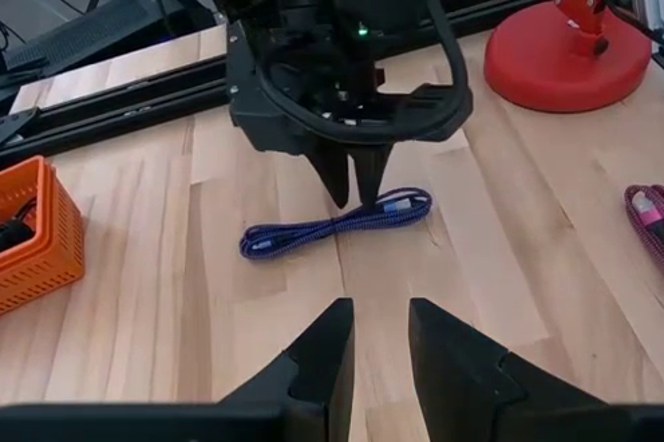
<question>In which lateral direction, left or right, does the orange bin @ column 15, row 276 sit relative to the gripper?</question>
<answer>Left.</answer>
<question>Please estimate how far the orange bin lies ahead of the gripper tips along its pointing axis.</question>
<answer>23.9 cm.</answer>
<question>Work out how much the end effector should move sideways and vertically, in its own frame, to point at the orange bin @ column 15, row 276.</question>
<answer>Left by 29.4 cm / down by 9.6 cm.</answer>
